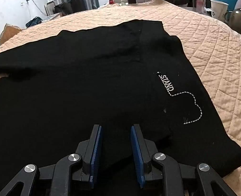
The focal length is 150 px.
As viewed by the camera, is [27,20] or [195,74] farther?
[27,20]

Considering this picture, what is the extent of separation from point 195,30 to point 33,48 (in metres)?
0.420

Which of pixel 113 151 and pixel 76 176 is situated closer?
pixel 76 176

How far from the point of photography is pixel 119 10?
1.671ft

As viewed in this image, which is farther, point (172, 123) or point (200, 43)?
point (200, 43)

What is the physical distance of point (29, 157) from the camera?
0.120 meters

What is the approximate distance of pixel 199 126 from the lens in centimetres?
12.6

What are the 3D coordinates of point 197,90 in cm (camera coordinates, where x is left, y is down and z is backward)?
(-8.9, -0.7, -15.2)

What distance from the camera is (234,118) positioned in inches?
5.06

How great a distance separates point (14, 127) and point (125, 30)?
28.6 cm

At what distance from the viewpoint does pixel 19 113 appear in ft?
0.542

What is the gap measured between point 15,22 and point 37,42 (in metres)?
2.254

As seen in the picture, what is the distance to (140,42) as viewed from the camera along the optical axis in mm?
245

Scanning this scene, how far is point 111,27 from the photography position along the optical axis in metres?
0.332

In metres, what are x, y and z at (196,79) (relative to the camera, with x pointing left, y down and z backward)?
(-0.094, -0.021, -0.164)

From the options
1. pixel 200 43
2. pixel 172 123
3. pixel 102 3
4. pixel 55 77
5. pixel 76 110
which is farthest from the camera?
pixel 102 3

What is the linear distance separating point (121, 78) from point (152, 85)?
41 mm

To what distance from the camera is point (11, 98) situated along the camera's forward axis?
0.192m

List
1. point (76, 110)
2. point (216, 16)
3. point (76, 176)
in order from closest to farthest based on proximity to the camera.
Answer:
point (76, 176)
point (76, 110)
point (216, 16)

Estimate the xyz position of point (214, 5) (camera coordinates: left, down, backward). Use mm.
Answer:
(-336, -319, -362)

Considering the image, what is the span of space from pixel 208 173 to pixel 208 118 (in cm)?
8.3

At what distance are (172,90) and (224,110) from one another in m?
0.069

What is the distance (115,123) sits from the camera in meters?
0.139
